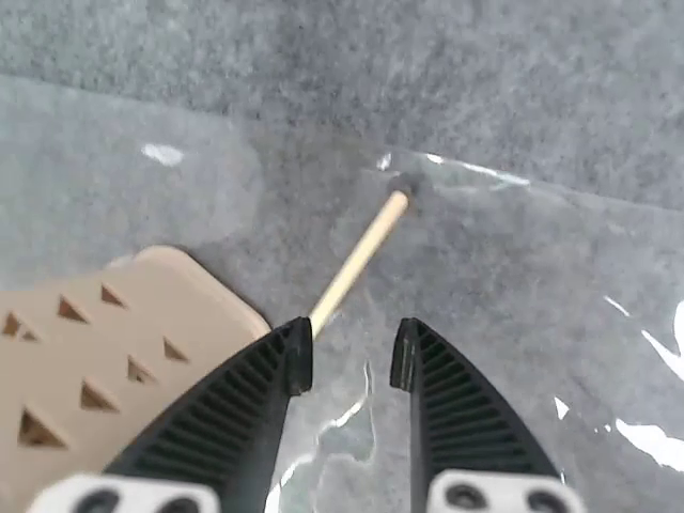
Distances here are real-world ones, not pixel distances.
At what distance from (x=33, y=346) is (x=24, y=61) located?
0.15m

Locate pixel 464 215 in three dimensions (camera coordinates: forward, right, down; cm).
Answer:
(16.5, 3.8, -1.4)

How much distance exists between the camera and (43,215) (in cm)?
21.1

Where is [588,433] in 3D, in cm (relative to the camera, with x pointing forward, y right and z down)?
(16.5, 8.0, 6.0)

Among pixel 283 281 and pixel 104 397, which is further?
pixel 283 281

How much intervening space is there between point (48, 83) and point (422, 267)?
0.17 m

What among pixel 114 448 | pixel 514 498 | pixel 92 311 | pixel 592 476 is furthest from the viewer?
pixel 592 476

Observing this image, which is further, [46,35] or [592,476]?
[46,35]

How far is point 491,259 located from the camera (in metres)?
0.17

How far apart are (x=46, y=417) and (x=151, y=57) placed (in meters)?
0.14

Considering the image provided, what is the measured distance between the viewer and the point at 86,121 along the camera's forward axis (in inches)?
7.78

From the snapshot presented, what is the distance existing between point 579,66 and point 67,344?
166 millimetres

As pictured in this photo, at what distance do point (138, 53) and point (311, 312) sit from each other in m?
0.12

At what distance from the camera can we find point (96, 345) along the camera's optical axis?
0.13m

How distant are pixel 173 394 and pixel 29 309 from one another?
4.3cm

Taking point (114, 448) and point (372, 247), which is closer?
point (114, 448)

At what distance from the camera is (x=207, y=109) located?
7.21 inches

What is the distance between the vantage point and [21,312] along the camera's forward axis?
12.2 cm

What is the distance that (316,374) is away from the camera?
0.617 ft

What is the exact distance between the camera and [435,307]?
6.79 inches

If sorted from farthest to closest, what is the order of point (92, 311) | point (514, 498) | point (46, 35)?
point (46, 35)
point (92, 311)
point (514, 498)

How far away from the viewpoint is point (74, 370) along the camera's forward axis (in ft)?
0.38

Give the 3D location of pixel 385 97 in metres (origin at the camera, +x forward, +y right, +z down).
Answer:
(0.166, 0.011, -0.055)
